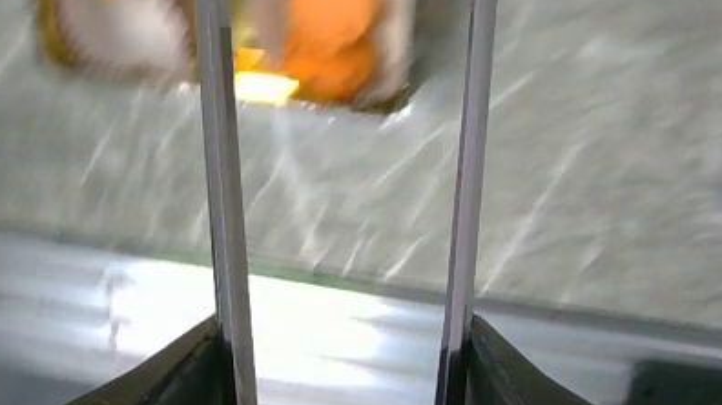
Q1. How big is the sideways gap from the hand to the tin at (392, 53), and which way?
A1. From here, 1.3 centimetres to the right.

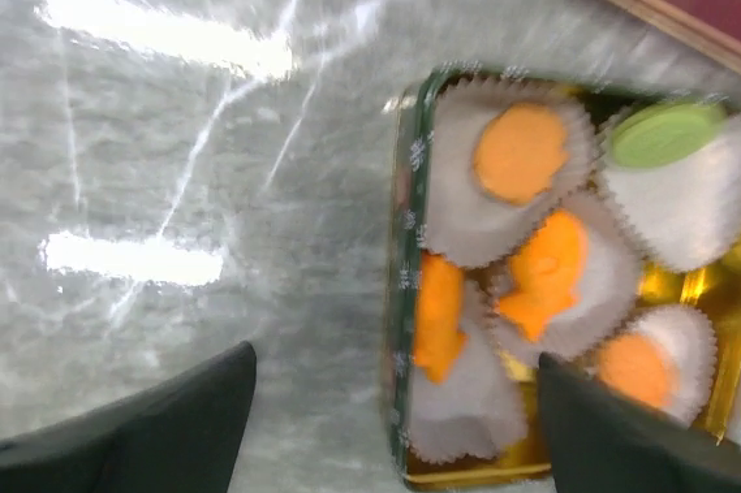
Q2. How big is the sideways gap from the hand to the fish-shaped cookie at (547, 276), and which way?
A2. From here, 6.6 centimetres to the right.

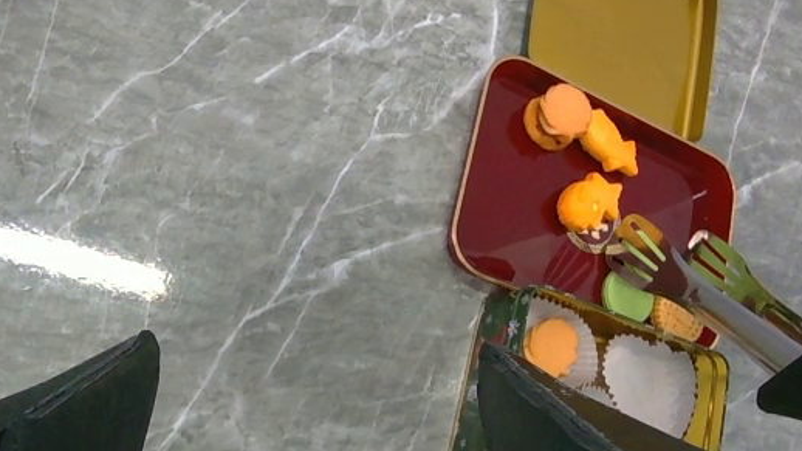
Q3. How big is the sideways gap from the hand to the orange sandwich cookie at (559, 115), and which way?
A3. From here, 15.8 centimetres to the right.

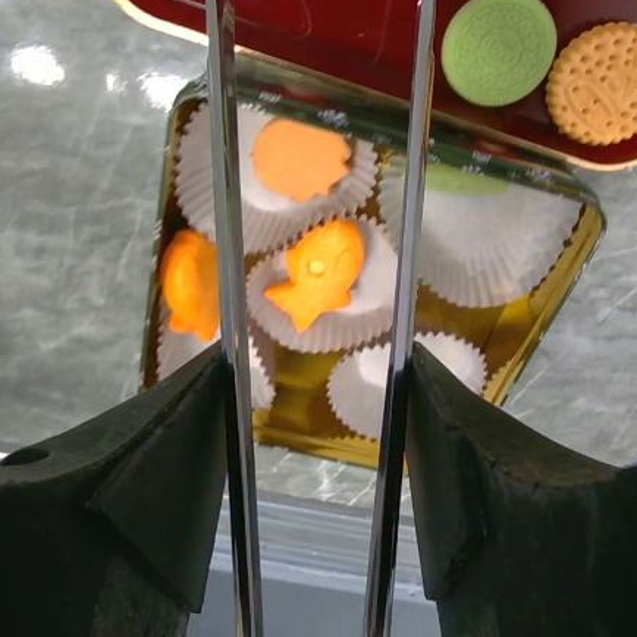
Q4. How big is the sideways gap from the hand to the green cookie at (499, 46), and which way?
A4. From here, 6.8 centimetres to the right.

